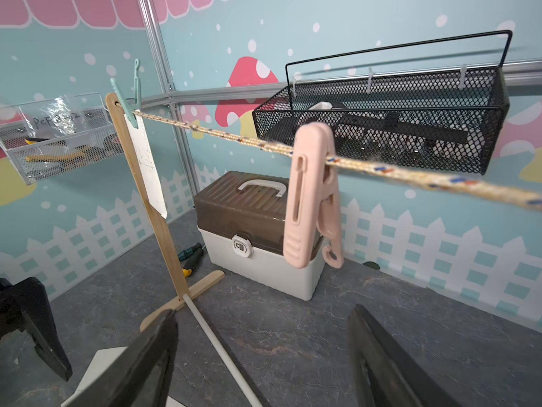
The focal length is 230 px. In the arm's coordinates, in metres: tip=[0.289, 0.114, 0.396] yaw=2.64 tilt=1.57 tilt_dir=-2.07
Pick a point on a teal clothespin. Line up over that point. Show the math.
Teal clothespin: pixel (127, 106)
Spot straight below the gripper: below the picture
Error right in the picture ≈ -0.169 m
Error up in the picture ≈ 0.250 m
Picture right, in the arm's axes = (cos(yaw), sin(yaw)) = (cos(2.64), sin(2.64)) = (-0.877, 0.481)
Picture up, in the arm's axes = (-sin(yaw), cos(yaw)) = (-0.481, -0.877)
Move = error right × picture right + error up × picture up = -0.169 × (-0.877, 0.481) + 0.250 × (-0.481, -0.877) = (0.028, -0.301) m
Target = tip + move = (0.289, 0.114) + (0.028, -0.301) = (0.317, -0.187) m
Distance to move = √(0.028² + (-0.301)²) = 0.302 m
Lined up already (within 0.02 m)? 0.302 ≥ 0.02, so no
